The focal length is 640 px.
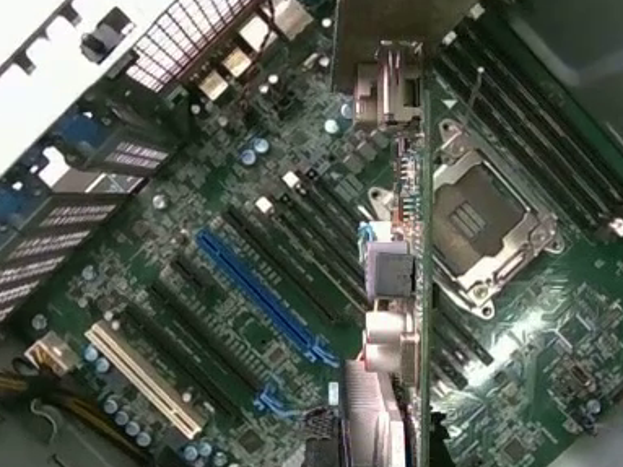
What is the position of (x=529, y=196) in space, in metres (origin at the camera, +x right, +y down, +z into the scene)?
(0.126, -0.021, 0.364)

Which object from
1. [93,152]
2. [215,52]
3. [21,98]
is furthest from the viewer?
[215,52]

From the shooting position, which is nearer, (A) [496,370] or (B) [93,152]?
(B) [93,152]

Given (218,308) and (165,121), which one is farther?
(218,308)

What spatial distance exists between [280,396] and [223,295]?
0.223ft

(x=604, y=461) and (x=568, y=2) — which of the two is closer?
(x=568, y=2)

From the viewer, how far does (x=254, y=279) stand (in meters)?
0.37

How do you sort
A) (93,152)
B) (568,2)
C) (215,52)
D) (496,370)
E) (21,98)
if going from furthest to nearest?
1. (496,370)
2. (215,52)
3. (568,2)
4. (93,152)
5. (21,98)

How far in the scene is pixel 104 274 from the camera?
14.76 inches

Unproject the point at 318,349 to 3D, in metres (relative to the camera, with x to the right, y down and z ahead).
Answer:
(0.004, 0.065, 0.360)

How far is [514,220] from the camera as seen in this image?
0.36m

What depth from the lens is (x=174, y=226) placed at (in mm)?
372

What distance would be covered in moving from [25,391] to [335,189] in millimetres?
192

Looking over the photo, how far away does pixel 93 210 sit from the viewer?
331 mm

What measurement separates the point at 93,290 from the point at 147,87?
0.427 feet

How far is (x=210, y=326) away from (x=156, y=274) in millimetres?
43

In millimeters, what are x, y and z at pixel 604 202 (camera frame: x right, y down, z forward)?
(169, -18, 362)

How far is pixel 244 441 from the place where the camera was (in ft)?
1.24

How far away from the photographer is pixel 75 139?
0.26 meters

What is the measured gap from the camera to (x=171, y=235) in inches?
14.67

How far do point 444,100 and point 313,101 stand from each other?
0.07 metres

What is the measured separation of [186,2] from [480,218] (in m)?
0.20

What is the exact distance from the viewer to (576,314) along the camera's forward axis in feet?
1.21
